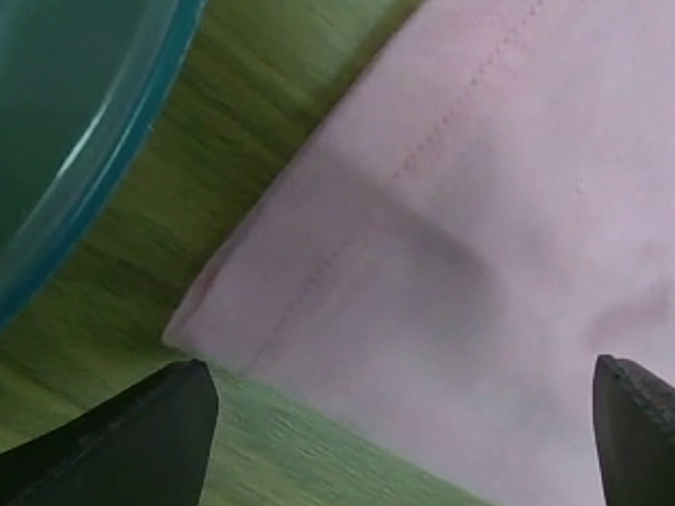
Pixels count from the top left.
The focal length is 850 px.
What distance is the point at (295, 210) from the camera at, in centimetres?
~15.7 cm.

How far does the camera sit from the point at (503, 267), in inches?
~6.7 in.

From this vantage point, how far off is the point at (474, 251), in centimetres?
~16.7 cm.

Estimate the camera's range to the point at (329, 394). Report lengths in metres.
~0.172 m.

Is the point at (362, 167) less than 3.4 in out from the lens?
No.

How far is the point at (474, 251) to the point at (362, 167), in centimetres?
~2.9 cm.

